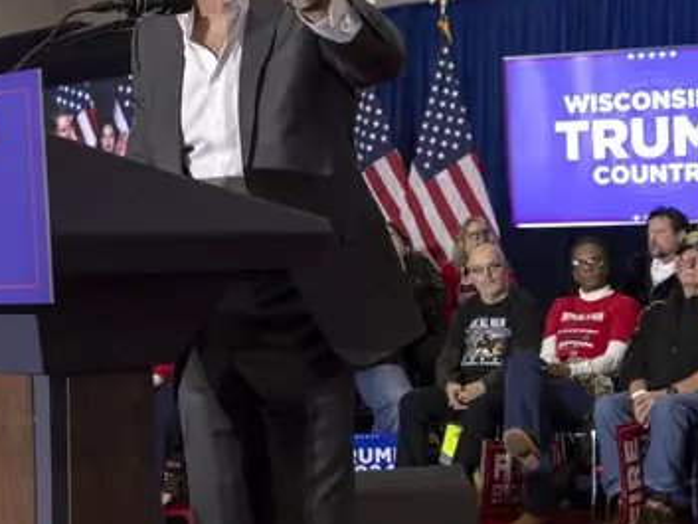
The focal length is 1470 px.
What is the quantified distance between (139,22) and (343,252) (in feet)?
1.43

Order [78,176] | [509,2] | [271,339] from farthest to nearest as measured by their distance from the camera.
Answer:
[509,2] > [271,339] > [78,176]

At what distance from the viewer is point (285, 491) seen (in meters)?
1.99

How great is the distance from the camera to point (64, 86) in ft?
35.9

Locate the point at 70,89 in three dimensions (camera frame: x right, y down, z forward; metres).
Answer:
(-2.07, -1.28, 10.85)

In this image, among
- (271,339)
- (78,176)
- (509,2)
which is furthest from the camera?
(509,2)

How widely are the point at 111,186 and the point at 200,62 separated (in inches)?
16.5

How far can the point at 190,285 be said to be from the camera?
184cm

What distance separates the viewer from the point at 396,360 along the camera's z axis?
22.5ft

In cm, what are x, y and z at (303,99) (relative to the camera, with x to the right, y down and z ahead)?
(-6, -22, 195)

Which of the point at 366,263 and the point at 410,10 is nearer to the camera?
the point at 366,263

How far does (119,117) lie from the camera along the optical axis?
1041 cm

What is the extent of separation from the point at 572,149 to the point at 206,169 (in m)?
6.20

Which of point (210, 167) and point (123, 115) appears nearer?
point (210, 167)

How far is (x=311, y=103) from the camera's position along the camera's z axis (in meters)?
1.96

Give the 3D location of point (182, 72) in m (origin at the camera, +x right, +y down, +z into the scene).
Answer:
(-0.23, -0.26, 2.01)

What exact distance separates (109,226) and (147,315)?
0.75 ft

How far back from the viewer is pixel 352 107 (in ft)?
6.72

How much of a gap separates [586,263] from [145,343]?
15.8 feet

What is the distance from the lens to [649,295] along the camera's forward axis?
6.65 metres

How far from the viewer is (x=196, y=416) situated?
202cm

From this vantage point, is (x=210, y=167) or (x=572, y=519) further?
(x=572, y=519)

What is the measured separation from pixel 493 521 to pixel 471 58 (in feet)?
12.6
